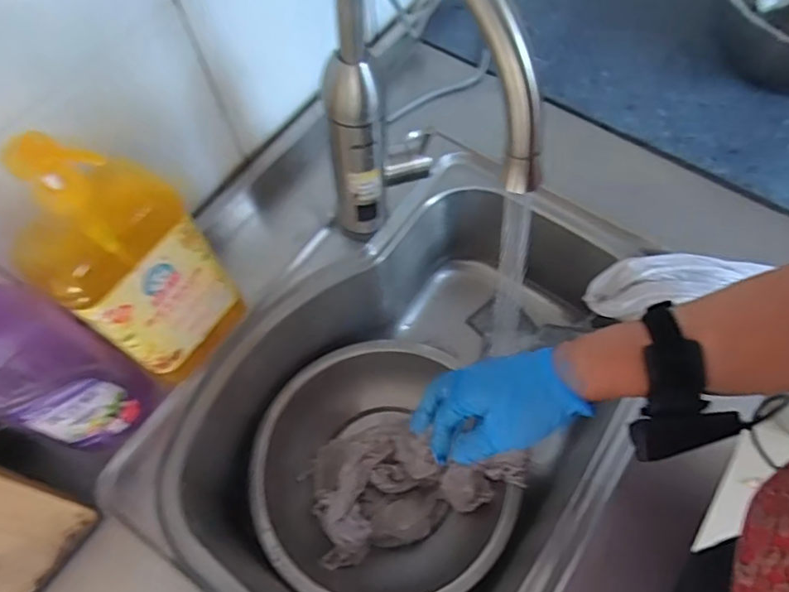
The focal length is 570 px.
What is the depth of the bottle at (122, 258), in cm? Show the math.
Opposite edges: (1, 151), (234, 326)
True span ≈ 24.5 cm
Span in the image = √((234 - 1)² + (326 - 151)²) = 291 px
Depth = focal length · true span / span in the image = 570 · 24.5 / 291 = 48.0 cm
